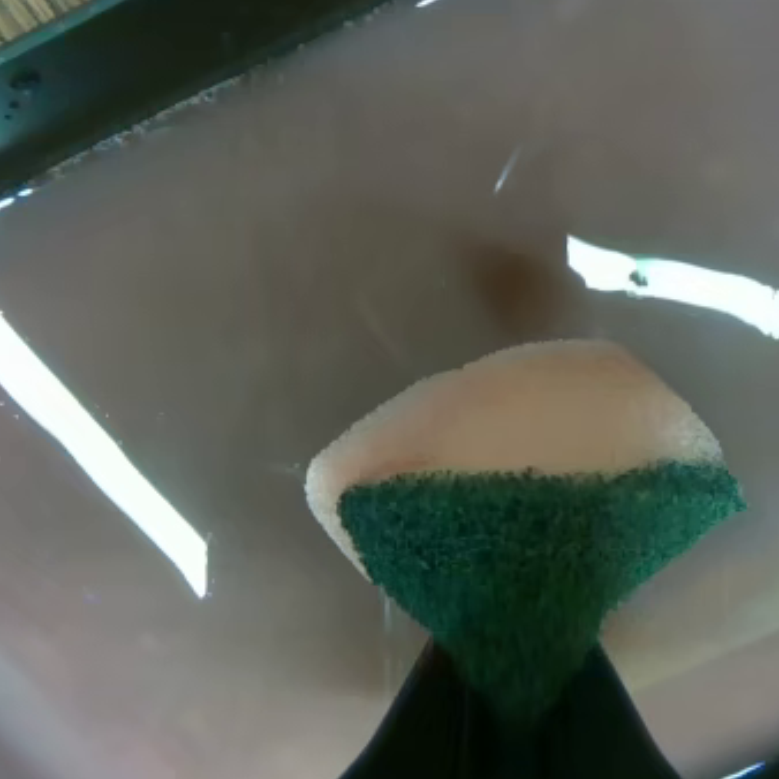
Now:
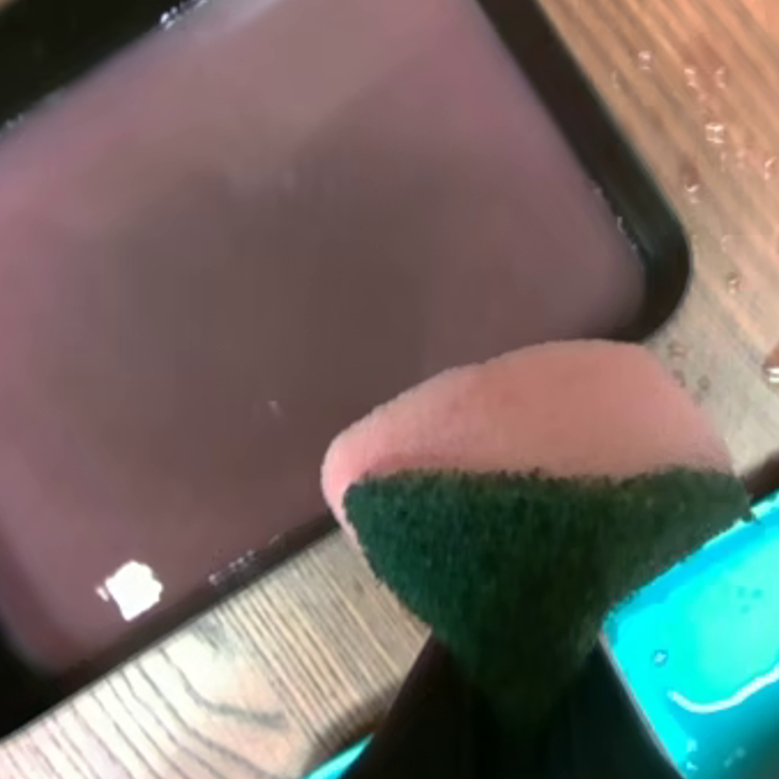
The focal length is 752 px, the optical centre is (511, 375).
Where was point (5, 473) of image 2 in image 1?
[108, 760]
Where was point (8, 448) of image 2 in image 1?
[110, 727]
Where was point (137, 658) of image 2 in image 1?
out of view
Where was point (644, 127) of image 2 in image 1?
out of view
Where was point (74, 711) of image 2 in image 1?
out of view
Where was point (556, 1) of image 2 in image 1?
out of view
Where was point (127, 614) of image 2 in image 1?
out of view
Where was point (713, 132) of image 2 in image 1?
out of view
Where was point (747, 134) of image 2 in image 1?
out of view
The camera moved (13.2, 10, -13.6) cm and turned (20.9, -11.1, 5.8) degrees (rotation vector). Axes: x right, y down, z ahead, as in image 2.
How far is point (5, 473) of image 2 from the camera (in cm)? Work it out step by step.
Match in image 1: (108, 760)
Lens distortion: small
Corrected for the turn = (108, 760) rotated by (-20.9, 11.1, -5.8) degrees = (250, 1192)
Parallax in y = 1192 − 473 = 719 px
Pixels from centre = 1192 − 375 = 817 px
Depth = (focal length × move down − pixels from centre × move ahead) / parallax = (752 × 10 − 817 × (-13.6)) / 719 = (7520 − (-11111.2)) / 719 = 18631.2 / 719 = 25.9 cm
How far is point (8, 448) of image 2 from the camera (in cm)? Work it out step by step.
Match in image 1: (110, 727)
Lens distortion: small
Corrected for the turn = (110, 727) rotated by (-20.9, 11.1, -5.8) degrees = (255, 1139)
Parallax in y = 1139 − 448 = 691 px
Pixels from centre = 1139 − 375 = 764 px
Depth = (focal length × move down − pixels from centre × move ahead) / parallax = (752 × 10 − 764 × (-13.6)) / 691 = (7520 − (-10390.4)) / 691 = 17910.4 / 691 = 25.9 cm
